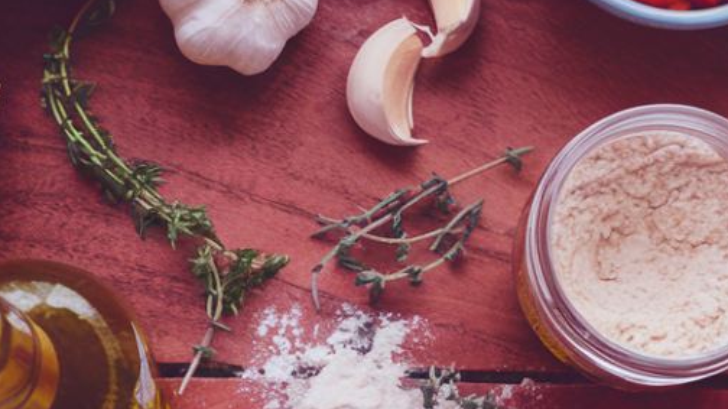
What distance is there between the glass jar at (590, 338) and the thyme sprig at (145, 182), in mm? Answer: 161 mm
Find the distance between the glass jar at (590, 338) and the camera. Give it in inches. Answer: 13.4 in
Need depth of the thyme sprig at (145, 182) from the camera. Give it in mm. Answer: 372 mm
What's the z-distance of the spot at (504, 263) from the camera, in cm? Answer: 38.4 cm
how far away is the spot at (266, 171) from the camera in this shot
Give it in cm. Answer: 38.4 cm
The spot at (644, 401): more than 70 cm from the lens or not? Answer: No
